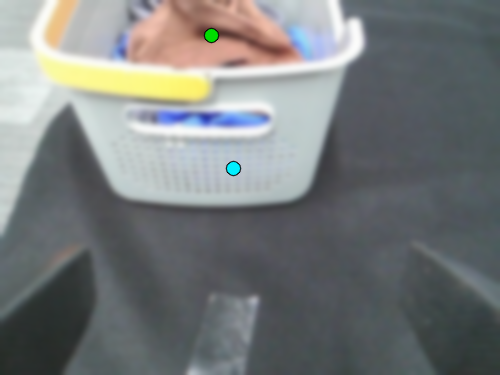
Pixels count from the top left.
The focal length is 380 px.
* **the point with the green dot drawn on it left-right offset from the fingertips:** Left 4 cm.
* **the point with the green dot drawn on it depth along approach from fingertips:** 39 cm.
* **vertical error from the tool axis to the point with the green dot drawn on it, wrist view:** Up 6 cm.
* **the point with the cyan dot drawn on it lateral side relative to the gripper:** Left.
